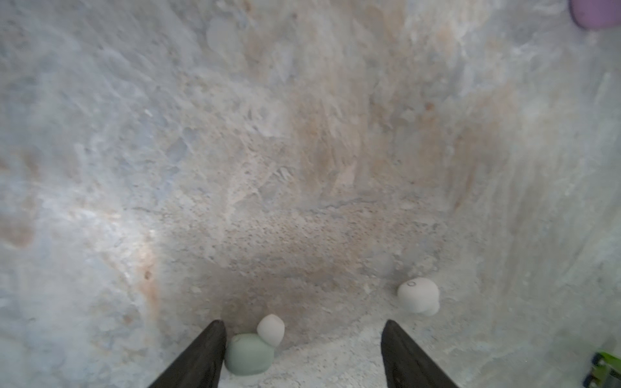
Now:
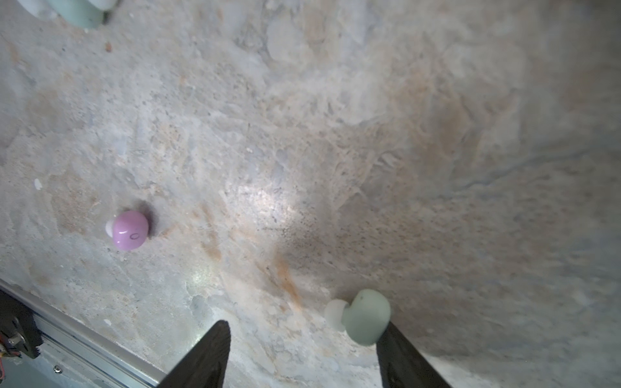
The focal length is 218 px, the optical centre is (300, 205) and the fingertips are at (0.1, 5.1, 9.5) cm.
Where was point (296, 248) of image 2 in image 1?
[174, 238]
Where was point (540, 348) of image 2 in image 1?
[347, 327]
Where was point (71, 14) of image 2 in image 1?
out of view
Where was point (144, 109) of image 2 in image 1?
out of view
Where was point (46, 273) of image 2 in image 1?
out of view
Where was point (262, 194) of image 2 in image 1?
[148, 166]
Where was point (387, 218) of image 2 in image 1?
[273, 220]
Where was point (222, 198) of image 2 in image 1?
[76, 154]
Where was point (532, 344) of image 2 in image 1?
[343, 325]
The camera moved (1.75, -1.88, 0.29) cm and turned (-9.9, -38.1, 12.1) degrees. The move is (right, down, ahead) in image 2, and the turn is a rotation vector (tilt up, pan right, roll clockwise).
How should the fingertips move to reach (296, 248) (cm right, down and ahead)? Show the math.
In image 1: (174, 238)
Lens distortion: small
Without the rotation = (174, 238) rotated by (9.9, 38.1, -12.1) degrees = (335, 205)
Parallax in y = 205 - 248 = -43 px
Pixels from centre = 205 - 205 = 0 px
Depth = (focal length * move down - pixels from centre * move ahead) / parallax = (218 * (-1.88) - 0 * 0.29) / (-43) = (-409.84 - 0) / (-43) = -409.84 / (-43) = 9.5 cm
Right of the camera ≈ -0.2 cm
Down from the camera ≈ 1.7 cm
From the fingertips = (right, down, depth) - fingertips = (-0.2, 1.7, 9.5) - (0.1, 5.1, 9.5) = (-0.3, -3.4, 0.0) cm
Is that point where the fingertips would close? no
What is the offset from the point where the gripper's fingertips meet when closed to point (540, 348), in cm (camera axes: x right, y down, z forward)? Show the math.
In image 1: (347, 327)
Lens distortion: small
Without the rotation = (347, 327) rotated by (9.9, 38.1, -12.1) degrees = (583, 295)
Parallax in y = 295 - 348 = -53 px
Pixels from centre = 295 - 205 = 90 px
Depth = (focal length * move down - pixels from centre * move ahead) / parallax = (218 * (-1.88) - 90 * 0.29) / (-53) = (-409.84 - 26.1) / (-53) = -435.94 / (-53) = 8.2 cm
Right of the camera ≈ 9.1 cm
Down from the camera ≈ 5.0 cm
From the fingertips = (right, down, depth) - fingertips = (9.1, 5.0, 8.2) - (0.1, 5.1, 9.5) = (9.0, -0.1, -1.3) cm
Is that point where the fingertips would close? no
